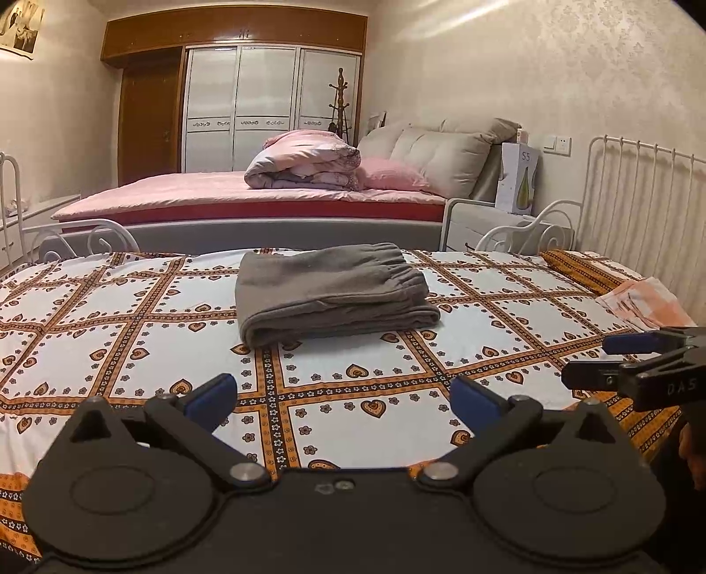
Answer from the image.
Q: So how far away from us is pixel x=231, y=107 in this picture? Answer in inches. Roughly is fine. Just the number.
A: 126
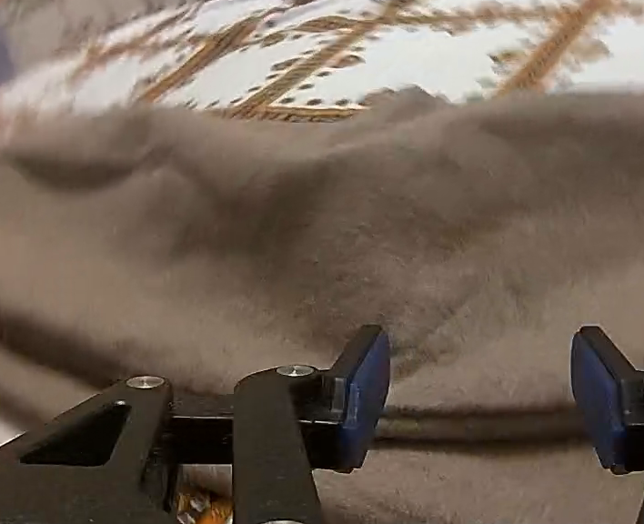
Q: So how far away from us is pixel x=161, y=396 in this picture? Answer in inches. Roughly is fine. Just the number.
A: 4
